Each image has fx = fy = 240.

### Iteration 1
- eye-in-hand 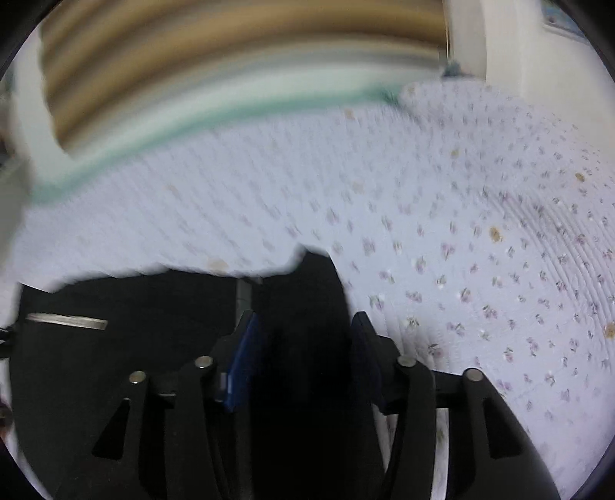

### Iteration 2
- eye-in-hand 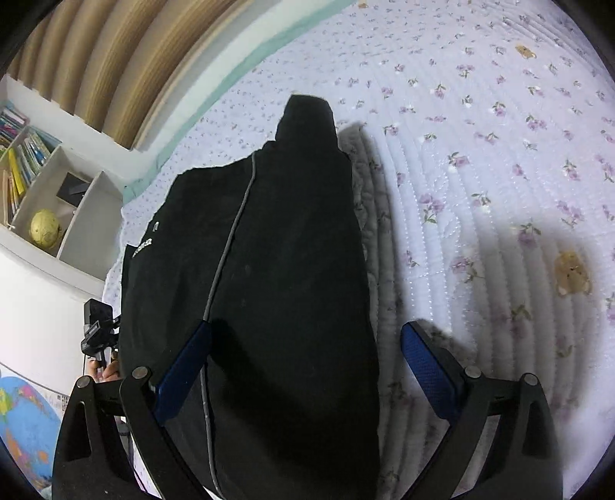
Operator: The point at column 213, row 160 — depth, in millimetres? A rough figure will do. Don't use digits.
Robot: three hundred eighty-one millimetres
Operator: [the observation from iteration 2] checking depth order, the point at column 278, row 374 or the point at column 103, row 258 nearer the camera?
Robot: the point at column 278, row 374
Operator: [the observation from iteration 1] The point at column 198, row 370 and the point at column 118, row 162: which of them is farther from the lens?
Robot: the point at column 118, row 162
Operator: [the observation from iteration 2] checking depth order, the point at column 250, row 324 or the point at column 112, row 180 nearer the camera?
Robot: the point at column 250, row 324
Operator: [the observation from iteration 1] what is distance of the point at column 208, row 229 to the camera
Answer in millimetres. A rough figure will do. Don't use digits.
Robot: two hundred seventy millimetres
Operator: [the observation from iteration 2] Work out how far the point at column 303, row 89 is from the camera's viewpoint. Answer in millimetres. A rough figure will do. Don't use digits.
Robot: two hundred fifty-seven millimetres
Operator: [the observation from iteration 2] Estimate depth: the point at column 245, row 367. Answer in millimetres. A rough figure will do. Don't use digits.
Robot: one hundred eighteen millimetres
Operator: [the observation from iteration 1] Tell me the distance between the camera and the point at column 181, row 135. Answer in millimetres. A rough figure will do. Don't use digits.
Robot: five hundred millimetres
